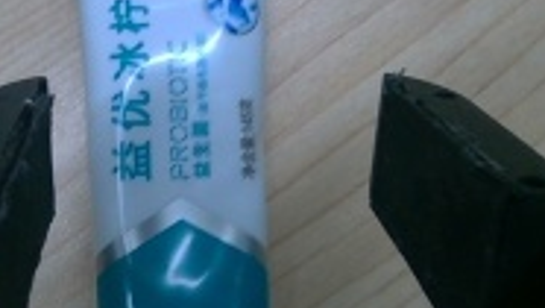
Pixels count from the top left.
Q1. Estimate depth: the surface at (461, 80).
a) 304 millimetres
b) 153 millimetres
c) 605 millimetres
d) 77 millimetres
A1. b)

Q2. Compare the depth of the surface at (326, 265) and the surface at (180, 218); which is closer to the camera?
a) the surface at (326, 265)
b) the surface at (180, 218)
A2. b)

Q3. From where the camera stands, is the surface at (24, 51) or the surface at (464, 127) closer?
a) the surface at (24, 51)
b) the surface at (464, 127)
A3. b)

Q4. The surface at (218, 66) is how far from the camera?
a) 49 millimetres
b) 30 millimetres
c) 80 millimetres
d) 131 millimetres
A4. d)

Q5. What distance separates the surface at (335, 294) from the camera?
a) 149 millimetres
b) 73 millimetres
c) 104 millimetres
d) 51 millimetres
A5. a)

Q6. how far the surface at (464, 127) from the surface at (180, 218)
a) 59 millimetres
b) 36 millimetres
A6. a)

